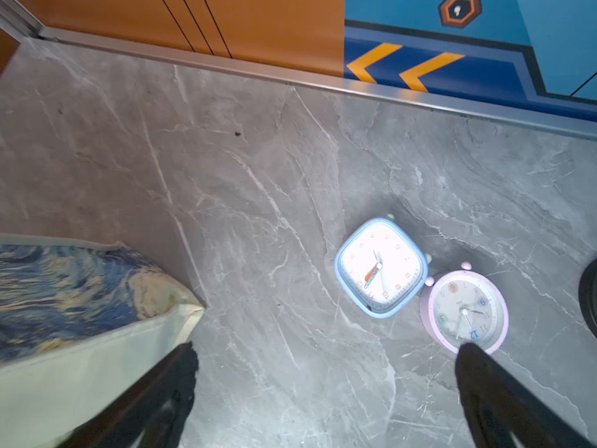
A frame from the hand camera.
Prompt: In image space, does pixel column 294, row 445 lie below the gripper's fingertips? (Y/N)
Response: Y.

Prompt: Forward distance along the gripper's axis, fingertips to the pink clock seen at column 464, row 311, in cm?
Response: 15.2cm or so.

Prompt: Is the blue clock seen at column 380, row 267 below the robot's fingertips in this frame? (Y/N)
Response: N.

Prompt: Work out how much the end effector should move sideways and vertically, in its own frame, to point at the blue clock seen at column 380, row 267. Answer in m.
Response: The in-plane displacement from the gripper axis to the blue clock seen at column 380, row 267 amounts to 0.059m to the right and 0.104m down.

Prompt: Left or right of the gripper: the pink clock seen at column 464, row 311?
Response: Right!

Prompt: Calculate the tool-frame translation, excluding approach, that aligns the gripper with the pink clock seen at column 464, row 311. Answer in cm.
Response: Move the gripper 15.0cm to the right and 13.9cm down.

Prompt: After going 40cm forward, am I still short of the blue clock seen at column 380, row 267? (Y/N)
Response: N

